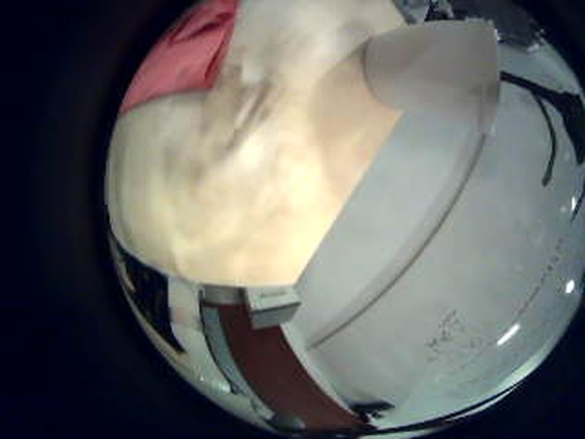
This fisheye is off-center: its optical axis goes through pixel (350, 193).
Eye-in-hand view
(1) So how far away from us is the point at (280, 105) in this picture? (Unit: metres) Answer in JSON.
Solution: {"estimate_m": 0.15}
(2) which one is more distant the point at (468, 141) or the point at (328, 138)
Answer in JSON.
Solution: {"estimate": "point at (468, 141)"}
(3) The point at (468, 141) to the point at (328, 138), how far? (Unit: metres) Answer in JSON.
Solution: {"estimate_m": 0.72}
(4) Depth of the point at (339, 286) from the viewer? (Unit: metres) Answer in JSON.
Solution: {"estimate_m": 0.78}
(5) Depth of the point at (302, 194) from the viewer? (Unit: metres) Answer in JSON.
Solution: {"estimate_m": 0.25}
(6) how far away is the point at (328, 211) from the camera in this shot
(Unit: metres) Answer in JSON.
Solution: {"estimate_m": 0.31}
